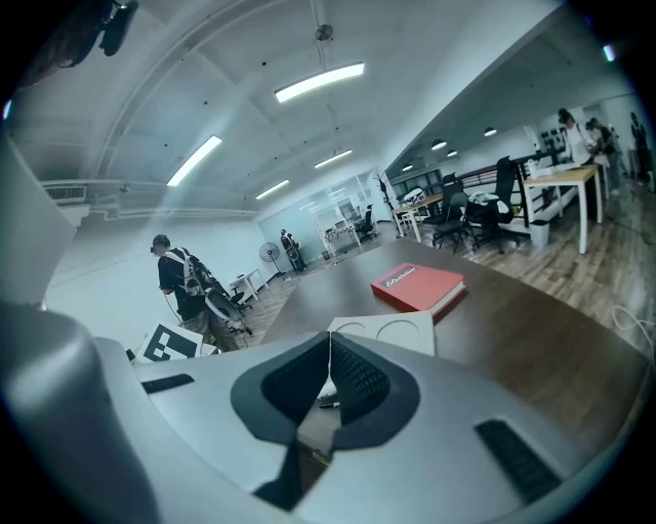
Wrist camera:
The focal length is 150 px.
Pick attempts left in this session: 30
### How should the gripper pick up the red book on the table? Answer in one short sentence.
Grip it firmly across its spine and covers so it stays closed as it lifts.

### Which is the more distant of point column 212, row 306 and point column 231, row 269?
Point column 231, row 269

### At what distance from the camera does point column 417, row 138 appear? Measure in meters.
2.55 m

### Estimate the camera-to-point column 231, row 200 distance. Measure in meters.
4.42 m

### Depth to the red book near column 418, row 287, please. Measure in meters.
0.38 m

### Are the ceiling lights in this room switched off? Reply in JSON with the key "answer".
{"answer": "no"}

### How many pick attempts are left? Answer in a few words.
30 pick attempts

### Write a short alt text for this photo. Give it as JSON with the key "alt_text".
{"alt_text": "Wide fisheye view from a gripper over a dark table in a bright open office, with people and desks in the background"}

